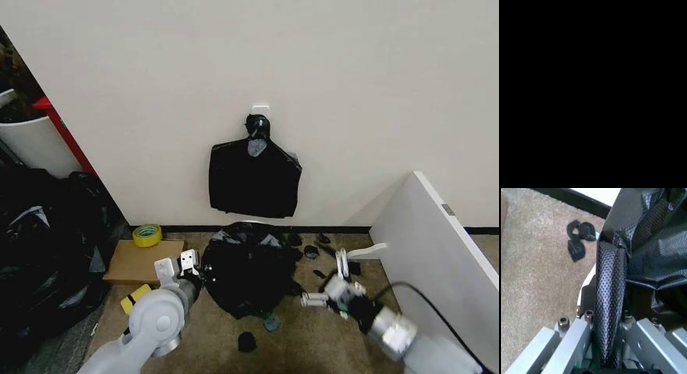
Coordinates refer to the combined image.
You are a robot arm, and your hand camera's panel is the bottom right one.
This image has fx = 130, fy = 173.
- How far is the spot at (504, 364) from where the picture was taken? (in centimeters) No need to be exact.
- Around 32cm
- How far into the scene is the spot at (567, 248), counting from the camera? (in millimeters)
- Around 440mm
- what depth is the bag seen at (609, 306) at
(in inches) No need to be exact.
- Around 3in
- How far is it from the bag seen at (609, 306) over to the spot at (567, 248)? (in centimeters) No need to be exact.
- Around 38cm
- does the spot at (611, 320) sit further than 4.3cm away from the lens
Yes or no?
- Yes
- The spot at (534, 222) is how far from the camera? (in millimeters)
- Around 411mm
